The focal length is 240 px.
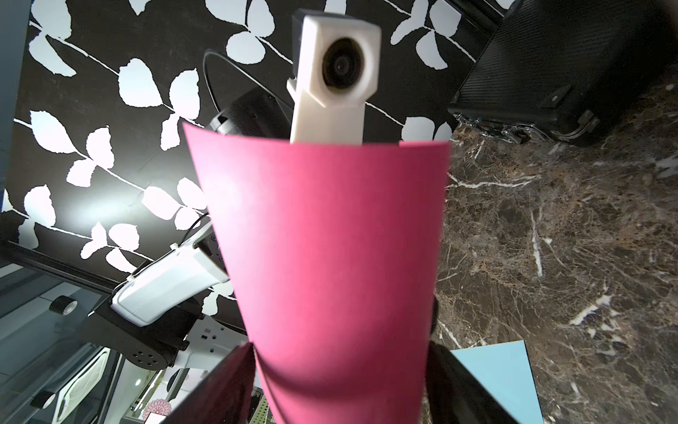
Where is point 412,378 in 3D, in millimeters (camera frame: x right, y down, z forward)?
(26, 50, 80)

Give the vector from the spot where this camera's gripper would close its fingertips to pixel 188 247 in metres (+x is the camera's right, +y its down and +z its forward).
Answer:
(-0.154, -0.022, 0.153)

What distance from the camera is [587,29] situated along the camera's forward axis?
277 mm

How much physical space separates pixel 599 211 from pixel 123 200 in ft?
2.995

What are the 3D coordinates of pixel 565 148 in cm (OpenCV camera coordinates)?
(30.0, -8.5, 30.9)

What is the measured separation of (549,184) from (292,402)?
1.262ft

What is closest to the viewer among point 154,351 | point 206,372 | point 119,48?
point 154,351

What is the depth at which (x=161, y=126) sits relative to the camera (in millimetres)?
577

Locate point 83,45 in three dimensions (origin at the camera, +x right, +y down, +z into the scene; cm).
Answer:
(-54.9, -35.0, 51.5)

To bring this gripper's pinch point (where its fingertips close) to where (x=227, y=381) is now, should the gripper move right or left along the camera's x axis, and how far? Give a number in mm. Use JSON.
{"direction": "left", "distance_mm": 34}

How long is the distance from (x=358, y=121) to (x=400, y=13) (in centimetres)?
60.3

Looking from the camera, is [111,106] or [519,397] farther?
[111,106]

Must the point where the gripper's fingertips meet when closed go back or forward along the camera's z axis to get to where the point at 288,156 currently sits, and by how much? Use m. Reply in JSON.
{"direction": "back", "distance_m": 0.043}

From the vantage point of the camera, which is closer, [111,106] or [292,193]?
[292,193]

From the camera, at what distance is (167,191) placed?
0.624 m

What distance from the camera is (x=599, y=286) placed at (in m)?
0.225

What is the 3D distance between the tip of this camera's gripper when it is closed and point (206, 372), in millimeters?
407

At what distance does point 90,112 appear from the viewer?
55.4 centimetres

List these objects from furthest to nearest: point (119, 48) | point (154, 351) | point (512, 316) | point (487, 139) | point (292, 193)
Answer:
1. point (119, 48)
2. point (487, 139)
3. point (154, 351)
4. point (512, 316)
5. point (292, 193)

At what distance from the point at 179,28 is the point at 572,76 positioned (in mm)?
705

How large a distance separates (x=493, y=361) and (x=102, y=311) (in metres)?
0.474

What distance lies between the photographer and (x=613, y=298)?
21.3cm

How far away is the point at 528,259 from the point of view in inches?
11.57

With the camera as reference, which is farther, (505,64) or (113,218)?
(113,218)

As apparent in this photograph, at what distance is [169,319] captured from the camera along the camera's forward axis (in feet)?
1.098

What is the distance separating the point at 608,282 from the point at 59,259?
43.40 inches

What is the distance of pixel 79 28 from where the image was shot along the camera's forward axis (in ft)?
1.660
